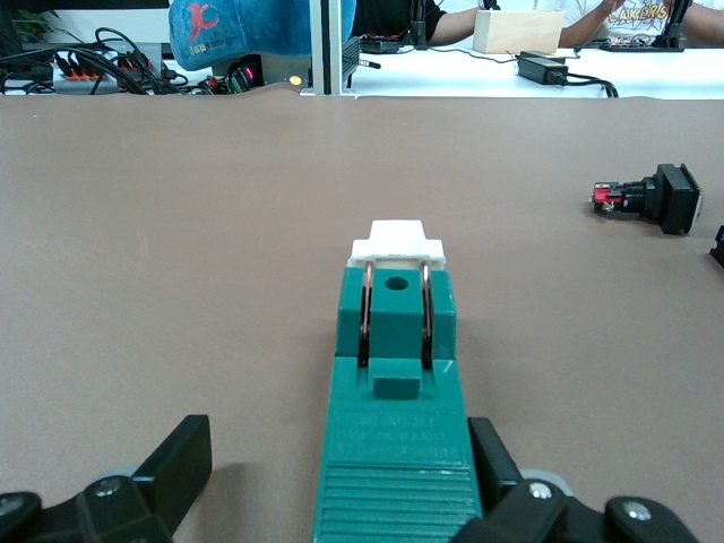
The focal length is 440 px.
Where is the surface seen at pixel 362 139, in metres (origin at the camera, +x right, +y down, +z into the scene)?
(-0.003, -0.144, 0.463)

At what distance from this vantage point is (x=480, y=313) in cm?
22.2

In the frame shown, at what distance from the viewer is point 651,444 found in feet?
0.52

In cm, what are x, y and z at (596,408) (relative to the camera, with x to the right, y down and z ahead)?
(9.2, 5.3, 17.2)

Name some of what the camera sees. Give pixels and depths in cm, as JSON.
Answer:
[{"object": "lever", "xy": [396, 246], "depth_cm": 18.2}]

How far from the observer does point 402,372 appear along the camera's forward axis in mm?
137

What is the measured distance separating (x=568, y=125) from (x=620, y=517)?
0.52 m

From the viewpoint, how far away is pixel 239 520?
0.14 meters

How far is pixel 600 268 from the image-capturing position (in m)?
0.26

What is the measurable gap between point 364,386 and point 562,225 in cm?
22.5

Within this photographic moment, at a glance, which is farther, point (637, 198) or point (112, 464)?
point (637, 198)

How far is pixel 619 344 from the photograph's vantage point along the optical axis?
0.20m

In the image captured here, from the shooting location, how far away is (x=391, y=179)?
36.9cm

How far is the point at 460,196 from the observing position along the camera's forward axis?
13.46 inches

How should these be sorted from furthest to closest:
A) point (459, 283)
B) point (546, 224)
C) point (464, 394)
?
point (546, 224)
point (459, 283)
point (464, 394)

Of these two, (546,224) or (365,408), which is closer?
(365,408)

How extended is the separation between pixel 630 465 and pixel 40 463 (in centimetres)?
20.5

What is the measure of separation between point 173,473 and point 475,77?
87.5 cm
